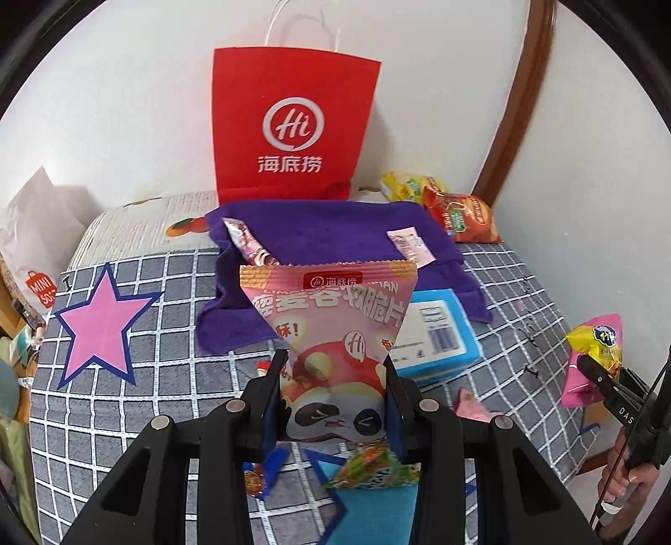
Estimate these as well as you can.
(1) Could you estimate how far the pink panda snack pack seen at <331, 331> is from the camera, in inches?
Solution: 3.6 in
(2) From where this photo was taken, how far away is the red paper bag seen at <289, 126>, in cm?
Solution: 29.8 cm
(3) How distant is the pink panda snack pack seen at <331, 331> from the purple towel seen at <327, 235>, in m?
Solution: 0.305 m
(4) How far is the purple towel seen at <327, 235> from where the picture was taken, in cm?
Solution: 38.0 cm
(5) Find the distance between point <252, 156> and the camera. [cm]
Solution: 32.1 cm
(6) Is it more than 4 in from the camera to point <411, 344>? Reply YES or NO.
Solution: YES
